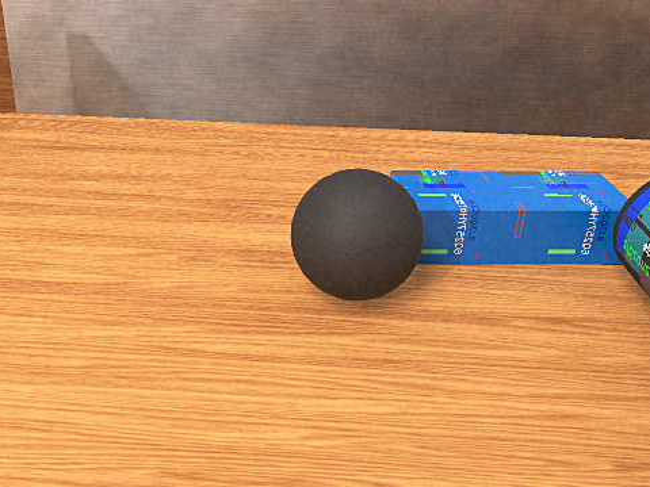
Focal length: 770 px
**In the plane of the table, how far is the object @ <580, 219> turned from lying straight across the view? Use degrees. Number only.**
6

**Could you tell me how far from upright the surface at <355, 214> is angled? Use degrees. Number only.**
42

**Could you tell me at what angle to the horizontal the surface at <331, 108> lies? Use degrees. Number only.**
90

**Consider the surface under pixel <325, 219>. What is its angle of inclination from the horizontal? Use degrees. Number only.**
57

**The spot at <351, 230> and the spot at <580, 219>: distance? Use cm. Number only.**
15

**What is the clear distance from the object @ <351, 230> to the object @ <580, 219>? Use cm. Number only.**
1

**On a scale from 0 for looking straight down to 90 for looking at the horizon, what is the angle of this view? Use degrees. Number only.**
62

